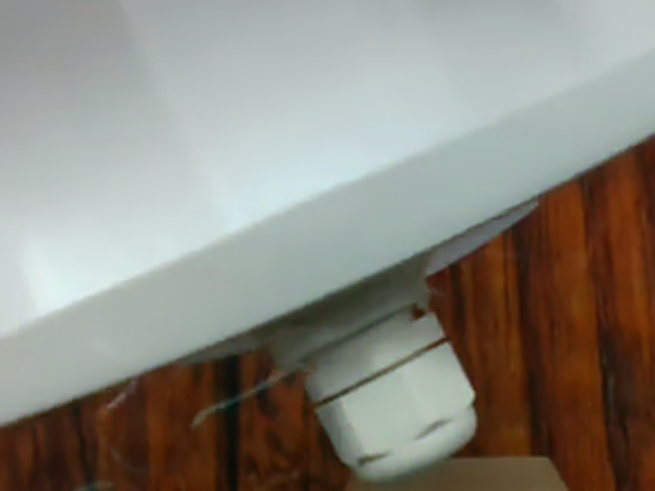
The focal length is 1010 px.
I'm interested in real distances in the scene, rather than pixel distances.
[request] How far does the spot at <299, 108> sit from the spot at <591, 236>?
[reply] 13.5 centimeters
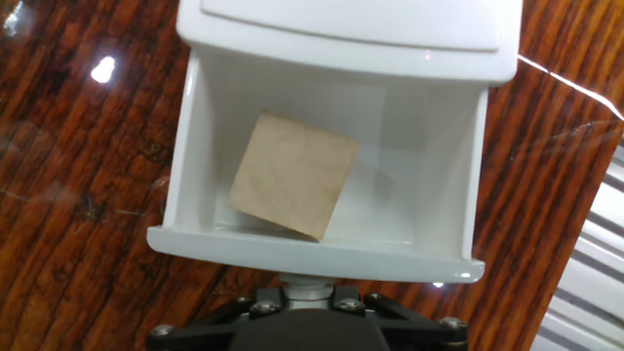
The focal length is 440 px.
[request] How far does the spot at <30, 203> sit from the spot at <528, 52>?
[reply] 47.6 centimeters
